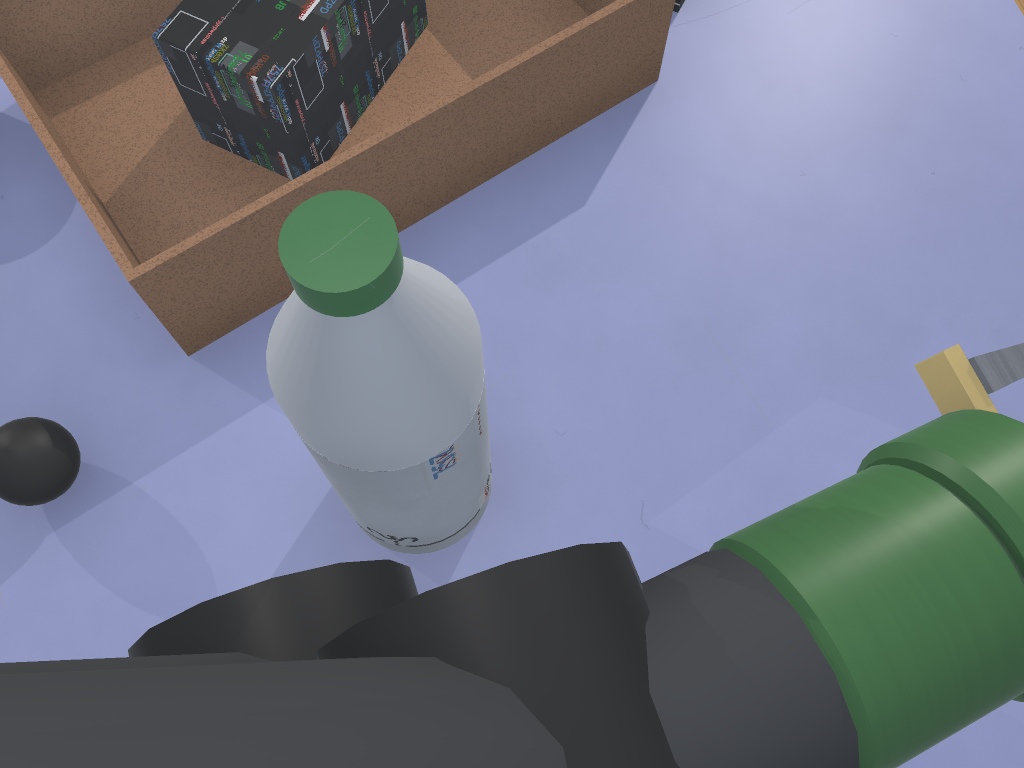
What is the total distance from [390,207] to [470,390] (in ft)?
0.653

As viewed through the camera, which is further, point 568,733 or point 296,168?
point 296,168

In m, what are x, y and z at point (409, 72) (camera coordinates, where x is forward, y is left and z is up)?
(0.508, 0.059, 0.178)

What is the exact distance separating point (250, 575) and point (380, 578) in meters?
0.161

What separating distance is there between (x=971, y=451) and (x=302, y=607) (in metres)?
0.183

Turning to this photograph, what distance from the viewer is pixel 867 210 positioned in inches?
18.71

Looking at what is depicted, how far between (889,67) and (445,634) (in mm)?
461

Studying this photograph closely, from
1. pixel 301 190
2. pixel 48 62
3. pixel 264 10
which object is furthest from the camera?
pixel 48 62

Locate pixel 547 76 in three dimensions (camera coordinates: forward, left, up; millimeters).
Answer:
(440, -18, 152)

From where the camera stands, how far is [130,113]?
1.630 feet

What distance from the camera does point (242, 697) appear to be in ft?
0.480

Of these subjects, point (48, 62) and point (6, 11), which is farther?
point (48, 62)

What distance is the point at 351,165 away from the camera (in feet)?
1.319

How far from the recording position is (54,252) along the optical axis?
0.465 meters

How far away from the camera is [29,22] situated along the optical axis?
1.537ft

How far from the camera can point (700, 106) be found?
50.2 centimetres

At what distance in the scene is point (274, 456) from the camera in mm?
422
